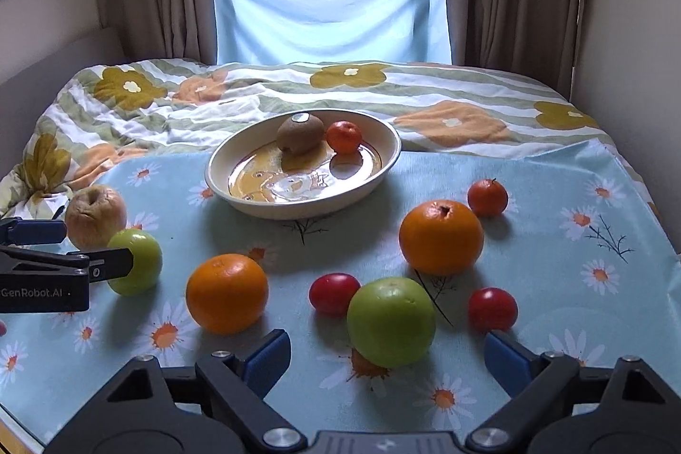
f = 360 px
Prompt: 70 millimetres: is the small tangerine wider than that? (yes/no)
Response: No.

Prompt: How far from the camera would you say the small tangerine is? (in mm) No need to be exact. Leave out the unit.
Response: 300

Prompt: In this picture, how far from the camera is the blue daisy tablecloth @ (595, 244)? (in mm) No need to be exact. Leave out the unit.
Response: 288

